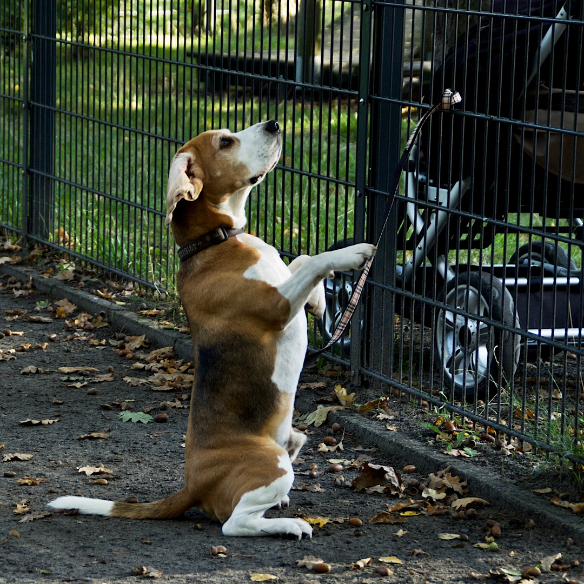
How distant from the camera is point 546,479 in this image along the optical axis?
8.26 meters

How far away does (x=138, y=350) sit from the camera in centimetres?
1312

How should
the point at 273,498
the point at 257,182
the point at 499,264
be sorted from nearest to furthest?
the point at 273,498 → the point at 257,182 → the point at 499,264

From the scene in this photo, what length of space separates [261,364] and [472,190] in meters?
1.68

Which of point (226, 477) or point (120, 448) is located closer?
point (226, 477)

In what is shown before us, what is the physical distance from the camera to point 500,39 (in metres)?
8.61

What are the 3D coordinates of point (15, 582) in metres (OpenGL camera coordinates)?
(-1.02, -1.07, -6.68)

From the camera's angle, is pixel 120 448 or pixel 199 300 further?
pixel 120 448

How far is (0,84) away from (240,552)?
12.3 meters

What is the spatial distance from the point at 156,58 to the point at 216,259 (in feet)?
17.2

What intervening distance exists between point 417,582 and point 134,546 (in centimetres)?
123

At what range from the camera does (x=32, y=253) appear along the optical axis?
1716cm

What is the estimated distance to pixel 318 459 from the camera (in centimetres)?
945

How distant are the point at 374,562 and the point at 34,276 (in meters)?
9.60

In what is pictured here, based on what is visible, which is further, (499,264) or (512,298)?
(499,264)

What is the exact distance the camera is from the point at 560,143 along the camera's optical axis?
8023mm

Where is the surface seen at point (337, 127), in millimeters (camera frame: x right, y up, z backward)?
(263, 960, -10555)

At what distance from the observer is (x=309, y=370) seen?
1172cm

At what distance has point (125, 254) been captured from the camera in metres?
15.5

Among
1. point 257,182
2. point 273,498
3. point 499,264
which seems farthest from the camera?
point 499,264

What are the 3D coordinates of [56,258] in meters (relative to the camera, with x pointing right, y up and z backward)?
(-2.20, 0.32, -16.92)

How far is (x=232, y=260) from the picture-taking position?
327 inches

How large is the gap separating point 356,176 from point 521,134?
6.77ft
